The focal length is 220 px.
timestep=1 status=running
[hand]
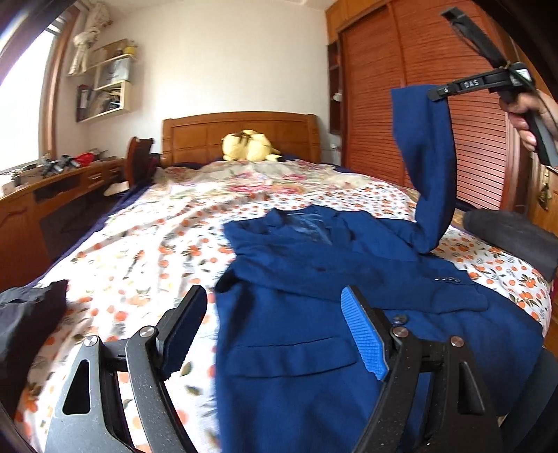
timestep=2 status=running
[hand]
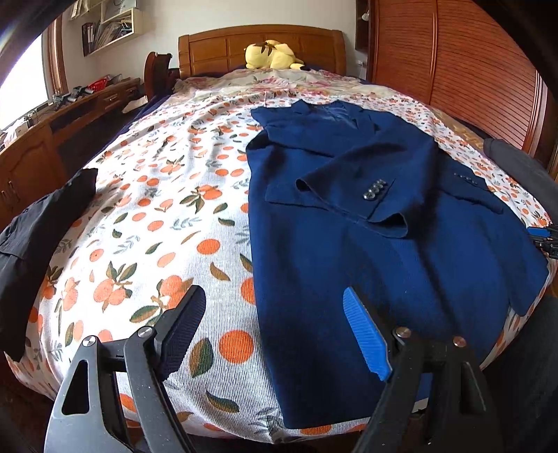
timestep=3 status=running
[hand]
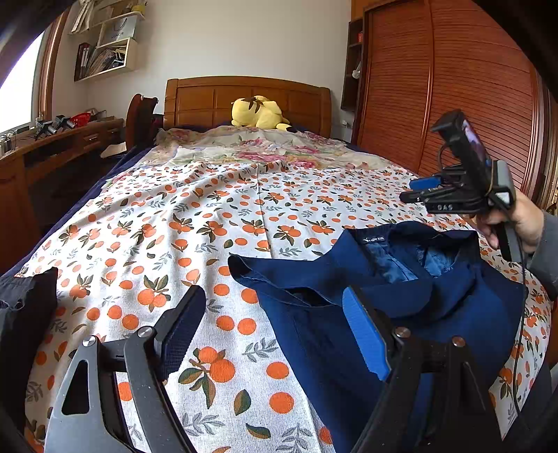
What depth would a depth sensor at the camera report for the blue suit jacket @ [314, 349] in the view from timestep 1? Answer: 0.19 metres
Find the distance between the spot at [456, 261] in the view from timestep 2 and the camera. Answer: 0.14 metres
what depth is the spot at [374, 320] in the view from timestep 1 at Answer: 0.08 metres
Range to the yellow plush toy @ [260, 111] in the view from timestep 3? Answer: 1.31 metres
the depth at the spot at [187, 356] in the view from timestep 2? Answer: 0.10 metres
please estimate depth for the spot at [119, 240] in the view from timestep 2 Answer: 0.18 metres
